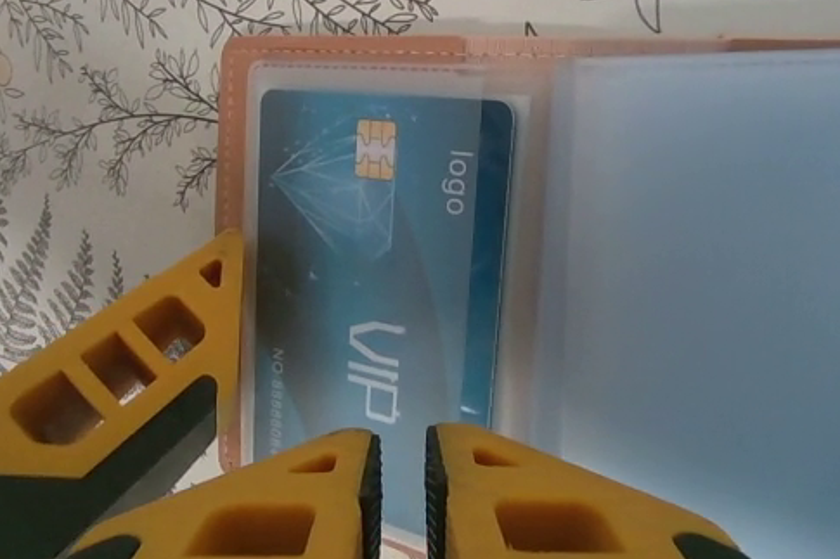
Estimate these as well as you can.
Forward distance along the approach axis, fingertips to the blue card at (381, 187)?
Approximately 4.9 centimetres

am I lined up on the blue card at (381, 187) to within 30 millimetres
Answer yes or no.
Yes

